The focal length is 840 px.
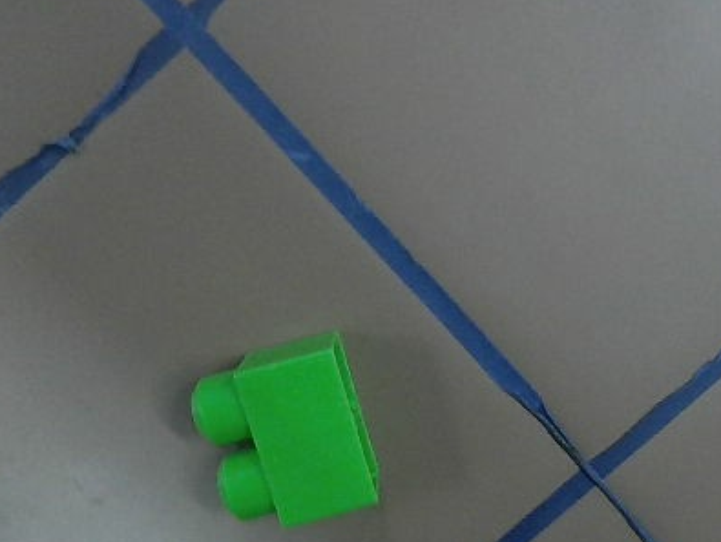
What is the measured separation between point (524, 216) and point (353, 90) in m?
0.081

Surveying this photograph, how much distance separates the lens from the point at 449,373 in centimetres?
33.9

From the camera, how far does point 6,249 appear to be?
336 millimetres

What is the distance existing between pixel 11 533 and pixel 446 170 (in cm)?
22.8

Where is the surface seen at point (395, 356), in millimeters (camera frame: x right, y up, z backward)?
(14, -34, -338)

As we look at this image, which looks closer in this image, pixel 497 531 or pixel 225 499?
pixel 225 499

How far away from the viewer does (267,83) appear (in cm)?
32.2

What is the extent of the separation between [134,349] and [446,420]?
0.414 ft

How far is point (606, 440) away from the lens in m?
0.341

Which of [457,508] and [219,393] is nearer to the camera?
[219,393]

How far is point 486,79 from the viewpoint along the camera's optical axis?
1.047ft

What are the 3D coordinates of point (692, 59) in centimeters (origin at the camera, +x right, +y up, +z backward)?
(12.7, 8.2, -31.5)

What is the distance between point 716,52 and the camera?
31.4cm

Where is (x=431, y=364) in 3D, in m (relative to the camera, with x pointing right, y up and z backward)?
(0.029, -0.038, -0.338)

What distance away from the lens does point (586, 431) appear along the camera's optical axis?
34.1cm

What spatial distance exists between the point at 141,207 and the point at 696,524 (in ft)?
0.861

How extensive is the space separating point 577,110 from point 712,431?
146 mm

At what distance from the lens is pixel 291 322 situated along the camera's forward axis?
0.337 m

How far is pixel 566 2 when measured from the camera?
31.4 centimetres

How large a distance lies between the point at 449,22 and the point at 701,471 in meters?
0.211
